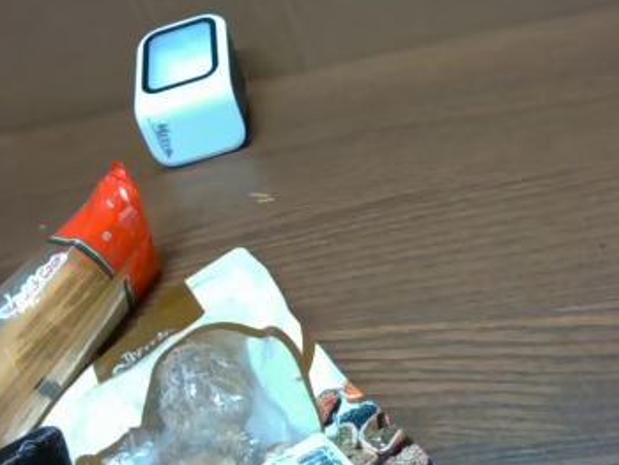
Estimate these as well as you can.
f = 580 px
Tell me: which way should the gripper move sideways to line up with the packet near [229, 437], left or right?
Left.

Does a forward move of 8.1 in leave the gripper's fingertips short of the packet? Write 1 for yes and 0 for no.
0

